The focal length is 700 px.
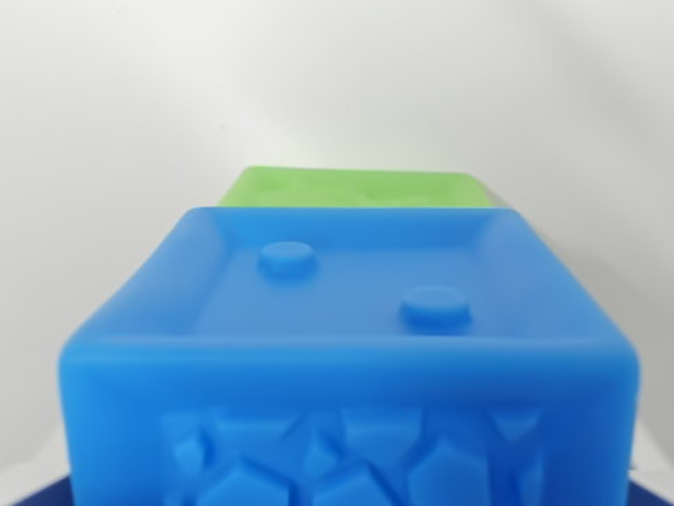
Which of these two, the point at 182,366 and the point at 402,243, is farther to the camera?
the point at 402,243

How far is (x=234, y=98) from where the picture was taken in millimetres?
159

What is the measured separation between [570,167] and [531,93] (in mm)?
20

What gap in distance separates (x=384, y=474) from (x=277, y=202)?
73 mm

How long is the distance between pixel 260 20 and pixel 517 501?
11.8 cm

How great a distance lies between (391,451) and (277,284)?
24 mm

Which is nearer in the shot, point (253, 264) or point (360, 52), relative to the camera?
point (253, 264)

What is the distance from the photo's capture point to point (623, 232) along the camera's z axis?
16.4cm

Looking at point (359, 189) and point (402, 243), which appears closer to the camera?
point (402, 243)

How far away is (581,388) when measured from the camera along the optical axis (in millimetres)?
66

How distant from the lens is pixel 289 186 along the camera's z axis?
0.144 m

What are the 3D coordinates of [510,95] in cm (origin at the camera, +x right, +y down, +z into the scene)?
(3.9, -3.5, 15.6)

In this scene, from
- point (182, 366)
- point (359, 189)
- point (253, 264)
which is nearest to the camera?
point (182, 366)

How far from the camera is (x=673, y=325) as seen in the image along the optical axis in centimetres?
17.1

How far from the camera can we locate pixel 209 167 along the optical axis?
164mm

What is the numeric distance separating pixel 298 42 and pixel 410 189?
4.2cm

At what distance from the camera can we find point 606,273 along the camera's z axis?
0.167 m

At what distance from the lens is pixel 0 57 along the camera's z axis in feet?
0.519

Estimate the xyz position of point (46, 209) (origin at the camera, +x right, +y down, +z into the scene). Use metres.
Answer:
(-0.068, -0.010, 0.168)

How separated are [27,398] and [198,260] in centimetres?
11.8

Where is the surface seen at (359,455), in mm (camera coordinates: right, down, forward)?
(2, 19, 68)

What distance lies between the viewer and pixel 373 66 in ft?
0.511

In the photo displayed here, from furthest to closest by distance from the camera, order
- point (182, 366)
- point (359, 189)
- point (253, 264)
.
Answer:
1. point (359, 189)
2. point (253, 264)
3. point (182, 366)
